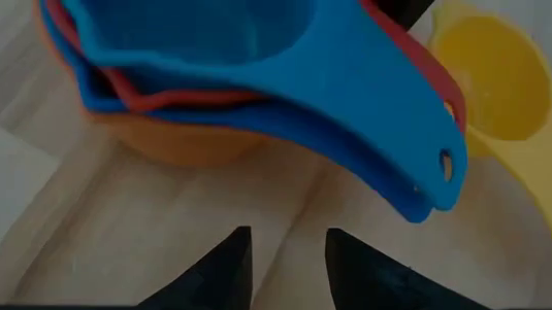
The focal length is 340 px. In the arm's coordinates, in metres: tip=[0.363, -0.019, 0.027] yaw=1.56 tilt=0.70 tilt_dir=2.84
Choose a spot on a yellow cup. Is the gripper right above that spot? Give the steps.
Yellow cup: at (520, 132)
Spot straight below the gripper: (269, 258)
Error right in the picture ≈ 0.107 m
Error up in the picture ≈ 0.054 m
Picture right, in the arm's axes = (cos(yaw), sin(yaw)) = (cos(1.56), sin(1.56)) = (0.011, 1.000)
Picture up, in the arm's axes = (-sin(yaw), cos(yaw)) = (-1.000, 0.011)
Move = error right * picture right + error up * picture up = 0.107 * (0.011, 1.000) + 0.054 * (-1.000, 0.011) = (-0.053, 0.108) m
Goal = tip + move = (0.363, -0.019) + (-0.053, 0.108) = (0.310, 0.089) m
Length of the move = sqrt((-0.053)^2 + 0.108^2) = 0.120 m
Lined up (within 0.02 m)? 0.120 >= 0.02, so no
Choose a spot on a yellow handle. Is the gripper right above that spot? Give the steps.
Yellow handle: at (543, 159)
Spot straight below the gripper: (269, 258)
Error right in the picture ≈ 0.113 m
Error up in the picture ≈ 0.041 m
Picture right, in the arm's axes = (cos(yaw), sin(yaw)) = (cos(1.56), sin(1.56)) = (0.011, 1.000)
Picture up, in the arm's axes = (-sin(yaw), cos(yaw)) = (-1.000, 0.011)
Move = error right * picture right + error up * picture up = 0.113 * (0.011, 1.000) + 0.041 * (-1.000, 0.011) = (-0.040, 0.113) m
Goal = tip + move = (0.363, -0.019) + (-0.040, 0.113) = (0.323, 0.094) m
Length of the move = sqrt((-0.040)^2 + 0.113^2) = 0.120 m
Lined up (within 0.02 m)? 0.120 >= 0.02, so no
